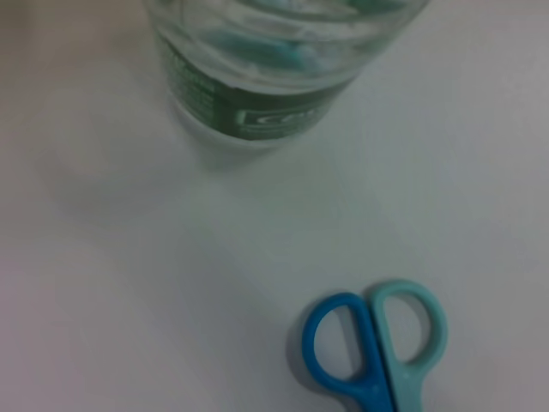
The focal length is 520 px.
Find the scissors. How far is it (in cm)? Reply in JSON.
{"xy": [388, 386], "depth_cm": 18.7}
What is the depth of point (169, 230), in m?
0.187
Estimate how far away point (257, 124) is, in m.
0.138
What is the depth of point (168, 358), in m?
0.184
